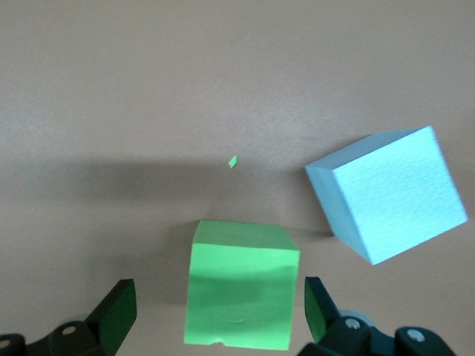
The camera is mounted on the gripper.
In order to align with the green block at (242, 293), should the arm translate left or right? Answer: right
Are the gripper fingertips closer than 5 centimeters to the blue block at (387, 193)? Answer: no
